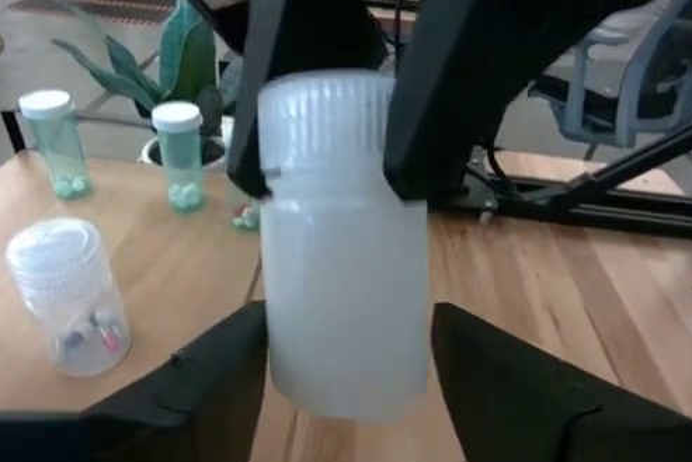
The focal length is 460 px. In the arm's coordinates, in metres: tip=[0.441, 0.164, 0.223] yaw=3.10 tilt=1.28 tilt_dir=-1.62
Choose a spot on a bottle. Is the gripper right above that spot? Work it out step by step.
Bottle: at (344, 235)
Spot straight below the gripper: (359, 324)
Offset right in the picture ≈ -0.006 m
Offset up in the picture ≈ -0.006 m, ignoring height (the point only appears above the landing spot because of the viewpoint)
Picture right, in the arm's axes = (cos(yaw), sin(yaw)) = (cos(3.10), sin(3.10)) = (-0.999, 0.042)
Picture up, in the arm's axes = (-sin(yaw), cos(yaw)) = (-0.042, -0.999)
Move = offset right · picture right + offset up · picture up = -0.006 · (-0.999, 0.042) + (-0.006) · (-0.042, -0.999) = (0.006, 0.006) m
Goal = tip + move = (0.441, 0.164) + (0.006, 0.006) = (0.447, 0.170) m
Distance to move = √(0.006² + 0.006²) = 0.008 m
Lined up (within 0.02 m)? 0.008 < 0.02, so yes
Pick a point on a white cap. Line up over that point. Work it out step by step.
White cap: at (44, 106)
Spot straight below the gripper: (359, 324)
Offset right in the picture ≈ -0.167 m
Offset up in the picture ≈ 0.179 m
Picture right, in the arm's axes = (cos(yaw), sin(yaw)) = (cos(3.10), sin(3.10)) = (-0.999, 0.042)
Picture up, in the arm's axes = (-sin(yaw), cos(yaw)) = (-0.042, -0.999)
Move = offset right · picture right + offset up · picture up = -0.167 · (-0.999, 0.042) + 0.179 · (-0.042, -0.999) = (0.159, -0.186) m
Goal = tip + move = (0.441, 0.164) + (0.159, -0.186) = (0.600, -0.022) m
Distance to move = √(0.159² + (-0.186)²) = 0.245 m
Lined up to begin with (within 0.02 m)? 0.245 ≥ 0.02, so no
